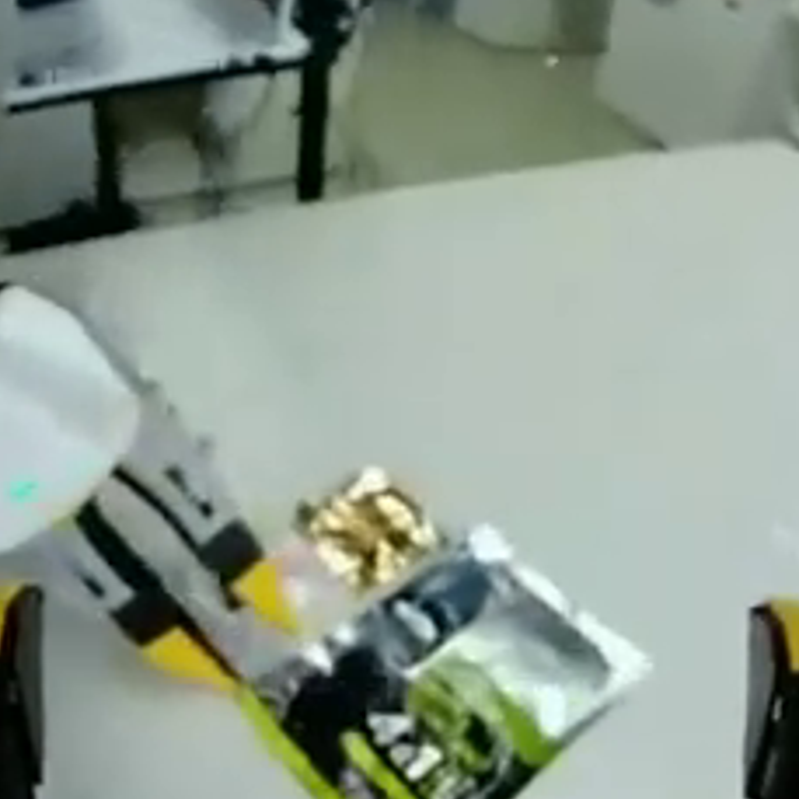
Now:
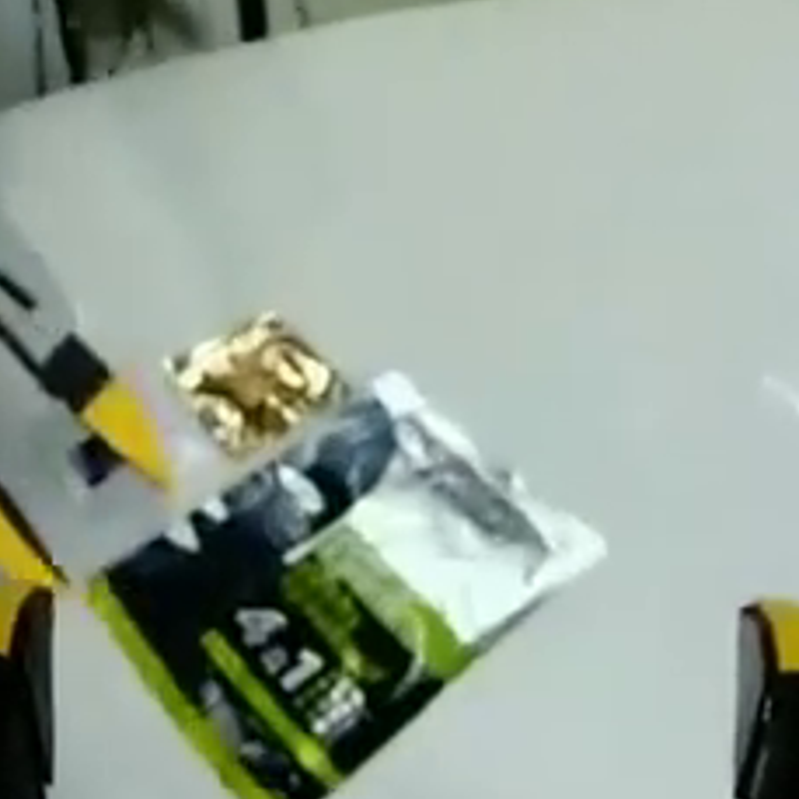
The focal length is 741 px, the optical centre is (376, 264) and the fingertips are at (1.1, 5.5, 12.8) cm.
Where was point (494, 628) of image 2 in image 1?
[573, 727]
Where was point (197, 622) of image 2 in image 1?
[336, 725]
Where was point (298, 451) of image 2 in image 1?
[410, 590]
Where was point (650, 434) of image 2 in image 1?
[687, 576]
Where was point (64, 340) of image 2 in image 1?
[226, 525]
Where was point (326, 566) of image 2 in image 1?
[439, 681]
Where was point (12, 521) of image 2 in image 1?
[199, 645]
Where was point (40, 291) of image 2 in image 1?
[197, 475]
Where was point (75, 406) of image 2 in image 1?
[227, 573]
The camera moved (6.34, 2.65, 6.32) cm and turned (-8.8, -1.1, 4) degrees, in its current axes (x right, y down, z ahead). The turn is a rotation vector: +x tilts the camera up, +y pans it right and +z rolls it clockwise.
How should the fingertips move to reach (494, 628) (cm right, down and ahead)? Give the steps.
Same point in image 1: (573, 727)
Lens distortion: too large to triangulate
Depth ~ 23.5 cm
Right of the camera ~ 4.1 cm
Down from the camera ~ 12.8 cm
From the fingertips = (right, down, depth) - fingertips = (4.1, 12.8, 23.5) - (1.1, 5.5, 12.8) = (3.0, 7.3, 10.7) cm
Would closing now pinch that exact spot? no
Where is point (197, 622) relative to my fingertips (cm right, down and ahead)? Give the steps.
Same point in image 1: (336, 725)
Lens distortion: too large to triangulate
Depth ~ 23.4 cm
Right of the camera ~ -6.3 cm
Down from the camera ~ 12.7 cm
From the fingertips = (right, down, depth) - fingertips = (-6.3, 12.7, 23.4) - (1.1, 5.5, 12.8) = (-7.4, 7.2, 10.6) cm
Would closing now pinch that exact spot? no
